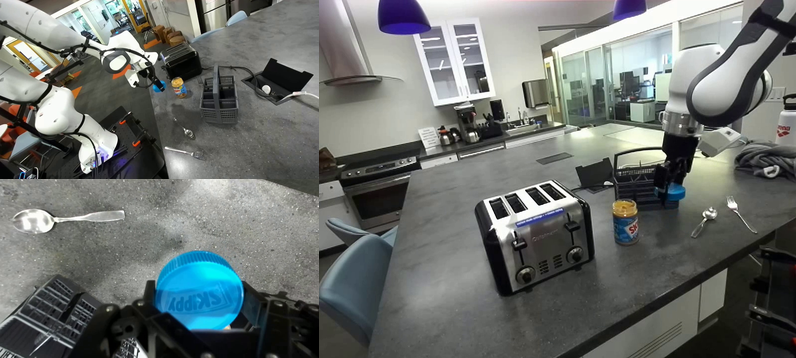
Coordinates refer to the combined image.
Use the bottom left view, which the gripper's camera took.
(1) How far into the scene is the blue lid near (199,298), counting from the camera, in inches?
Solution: 5.6
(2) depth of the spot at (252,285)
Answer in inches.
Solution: 14.8
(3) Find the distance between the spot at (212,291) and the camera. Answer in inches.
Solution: 5.6
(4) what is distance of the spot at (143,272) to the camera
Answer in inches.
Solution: 13.9
